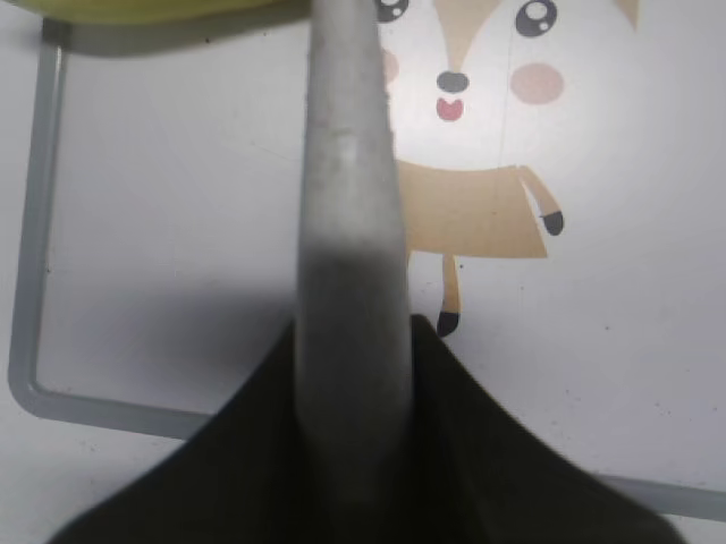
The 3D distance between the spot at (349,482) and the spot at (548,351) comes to 8.2 cm.
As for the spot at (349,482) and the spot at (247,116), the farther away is the spot at (247,116).
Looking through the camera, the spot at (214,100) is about 15.3 cm away.
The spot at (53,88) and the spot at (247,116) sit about 5.6 cm from each other.
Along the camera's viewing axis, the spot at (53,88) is 15.7 cm out.
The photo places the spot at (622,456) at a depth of 14.8 cm.
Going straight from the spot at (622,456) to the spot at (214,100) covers 14.5 cm.
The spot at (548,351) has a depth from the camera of 14.8 cm.
